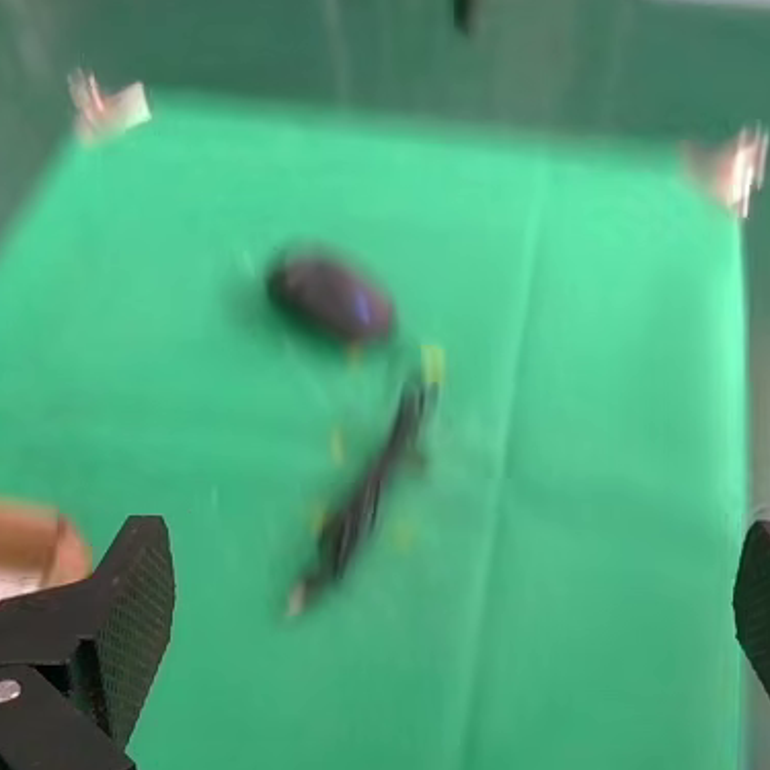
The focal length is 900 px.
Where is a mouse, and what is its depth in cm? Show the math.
Pixel: (317, 286)
Edges: (272, 267), (393, 328)
Apparent span = √((393 − 272)² + (328 − 267)²) = 136 px
Physical span ≈ 10.0 cm
Depth = focal length × physical span / apparent span = 900 × 10.0 / 136 = 66.2 cm
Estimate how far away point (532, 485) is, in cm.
56.7
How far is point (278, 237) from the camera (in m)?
0.694
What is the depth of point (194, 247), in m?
0.689
